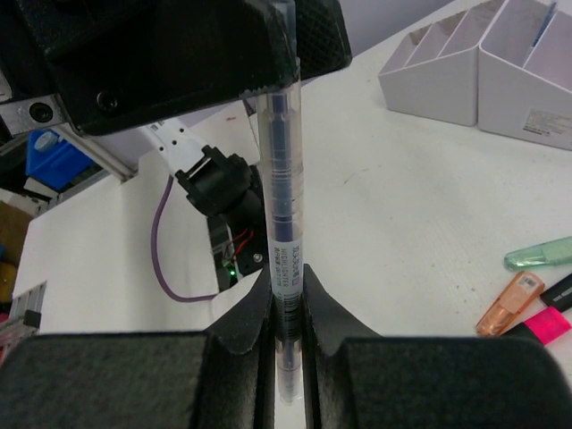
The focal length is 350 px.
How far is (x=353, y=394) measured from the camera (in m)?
0.032

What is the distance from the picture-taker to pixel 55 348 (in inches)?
1.33

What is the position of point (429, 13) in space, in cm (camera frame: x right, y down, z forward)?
(26.8, -40.5, 68.2)

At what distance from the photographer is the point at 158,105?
0.087 m

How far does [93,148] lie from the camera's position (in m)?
0.688

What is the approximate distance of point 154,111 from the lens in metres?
0.089

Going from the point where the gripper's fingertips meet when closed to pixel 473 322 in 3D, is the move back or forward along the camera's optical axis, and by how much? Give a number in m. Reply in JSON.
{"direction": "forward", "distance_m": 0.227}

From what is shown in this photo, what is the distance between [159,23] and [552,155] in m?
0.498

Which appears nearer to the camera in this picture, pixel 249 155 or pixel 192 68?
pixel 192 68

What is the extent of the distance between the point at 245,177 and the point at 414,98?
27.1 cm

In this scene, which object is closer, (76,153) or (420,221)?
(420,221)

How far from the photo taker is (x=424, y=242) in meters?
0.441

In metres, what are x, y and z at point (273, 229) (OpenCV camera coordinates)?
(-0.005, 0.002, 0.093)

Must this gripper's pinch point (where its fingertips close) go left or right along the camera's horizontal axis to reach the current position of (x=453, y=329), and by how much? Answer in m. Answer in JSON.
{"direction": "right", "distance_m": 0.176}

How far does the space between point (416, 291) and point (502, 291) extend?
0.297ft

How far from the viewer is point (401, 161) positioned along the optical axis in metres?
0.513

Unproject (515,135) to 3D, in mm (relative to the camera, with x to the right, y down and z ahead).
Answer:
(289, -110, 452)

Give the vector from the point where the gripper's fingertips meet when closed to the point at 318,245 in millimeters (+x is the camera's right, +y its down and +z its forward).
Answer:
(38, 18, 352)

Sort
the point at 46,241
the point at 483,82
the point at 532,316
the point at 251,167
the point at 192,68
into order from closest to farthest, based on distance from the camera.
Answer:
the point at 192,68
the point at 532,316
the point at 483,82
the point at 251,167
the point at 46,241

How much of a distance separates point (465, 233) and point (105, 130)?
421mm

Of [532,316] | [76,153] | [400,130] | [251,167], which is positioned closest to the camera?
[532,316]

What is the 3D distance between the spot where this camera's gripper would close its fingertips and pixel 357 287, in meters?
0.317

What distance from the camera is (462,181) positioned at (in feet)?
1.509

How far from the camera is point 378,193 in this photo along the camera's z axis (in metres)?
0.502

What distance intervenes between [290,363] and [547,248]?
0.374 m

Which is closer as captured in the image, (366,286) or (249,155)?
(366,286)

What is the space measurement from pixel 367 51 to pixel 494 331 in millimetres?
534
